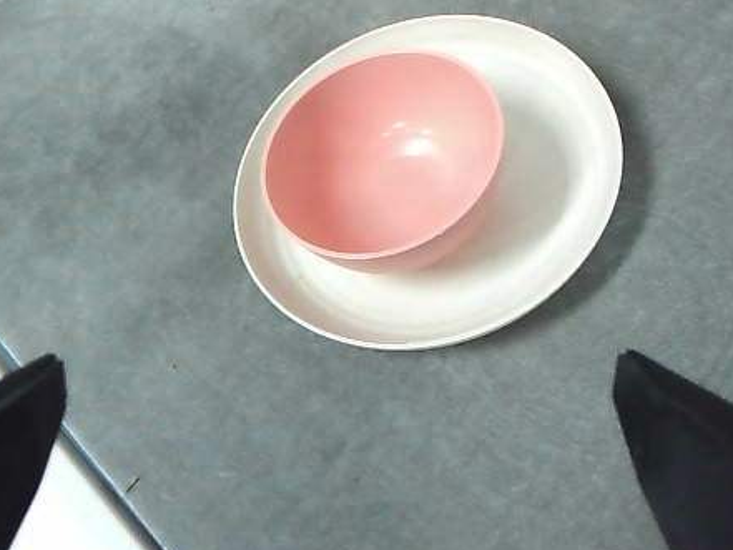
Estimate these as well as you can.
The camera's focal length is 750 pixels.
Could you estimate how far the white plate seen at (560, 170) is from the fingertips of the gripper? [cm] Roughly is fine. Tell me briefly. Around 28 cm to the white plate.
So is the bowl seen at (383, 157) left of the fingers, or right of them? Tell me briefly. right
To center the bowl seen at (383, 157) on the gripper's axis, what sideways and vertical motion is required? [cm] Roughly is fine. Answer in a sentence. The alignment correction needed for the bowl seen at (383, 157) in the gripper's own frame is 2 cm to the right and 6 cm down.
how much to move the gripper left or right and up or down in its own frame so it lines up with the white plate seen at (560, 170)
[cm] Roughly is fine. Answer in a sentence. Go 11 cm to the right and 5 cm down.
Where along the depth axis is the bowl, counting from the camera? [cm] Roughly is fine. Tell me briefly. 41 cm or so.
